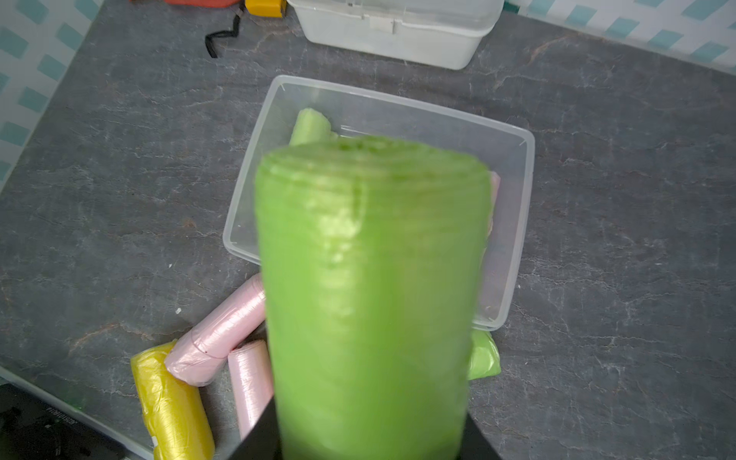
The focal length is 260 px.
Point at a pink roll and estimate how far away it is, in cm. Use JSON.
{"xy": [195, 360], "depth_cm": 29.6}
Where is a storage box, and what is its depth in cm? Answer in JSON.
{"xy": [358, 110], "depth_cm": 31.7}
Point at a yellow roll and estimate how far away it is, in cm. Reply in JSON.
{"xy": [174, 417], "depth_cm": 29.0}
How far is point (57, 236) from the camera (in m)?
0.378
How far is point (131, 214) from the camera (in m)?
0.377
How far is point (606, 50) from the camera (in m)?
0.378
